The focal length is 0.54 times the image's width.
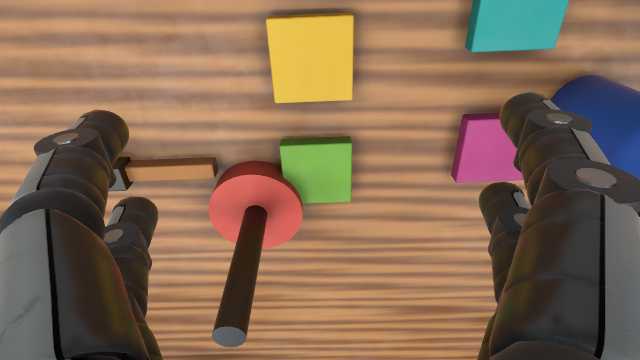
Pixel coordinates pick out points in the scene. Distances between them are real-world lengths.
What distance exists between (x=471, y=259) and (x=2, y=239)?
0.501m

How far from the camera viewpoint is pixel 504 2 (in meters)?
0.294

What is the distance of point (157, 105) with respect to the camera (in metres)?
0.355

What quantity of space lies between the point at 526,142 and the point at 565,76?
32.1cm

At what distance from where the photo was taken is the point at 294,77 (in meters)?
0.325

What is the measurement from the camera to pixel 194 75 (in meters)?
0.340

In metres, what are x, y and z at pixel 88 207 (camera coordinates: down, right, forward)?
(0.006, -0.051, 0.078)

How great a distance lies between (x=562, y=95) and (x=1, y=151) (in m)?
0.580

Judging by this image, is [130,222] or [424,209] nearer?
[130,222]

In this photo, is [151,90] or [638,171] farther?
[151,90]

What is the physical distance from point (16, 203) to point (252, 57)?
0.285 metres

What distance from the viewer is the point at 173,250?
0.461 m

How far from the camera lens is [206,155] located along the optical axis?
387 mm

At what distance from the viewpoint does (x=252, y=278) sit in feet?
1.006

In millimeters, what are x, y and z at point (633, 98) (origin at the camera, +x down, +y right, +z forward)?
(-67, 256, 289)

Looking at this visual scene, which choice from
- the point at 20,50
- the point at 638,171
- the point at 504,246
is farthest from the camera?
the point at 20,50

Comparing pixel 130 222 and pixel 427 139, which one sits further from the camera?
pixel 427 139

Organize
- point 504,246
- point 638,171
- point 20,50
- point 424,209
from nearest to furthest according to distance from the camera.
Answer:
point 504,246 < point 638,171 < point 20,50 < point 424,209

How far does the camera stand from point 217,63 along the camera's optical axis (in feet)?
1.097

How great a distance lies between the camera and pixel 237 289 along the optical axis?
0.289m

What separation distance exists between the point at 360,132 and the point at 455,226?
183mm

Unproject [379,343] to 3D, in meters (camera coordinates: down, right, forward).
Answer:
(0.268, 0.097, 0.579)

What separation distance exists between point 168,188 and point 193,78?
0.138 metres
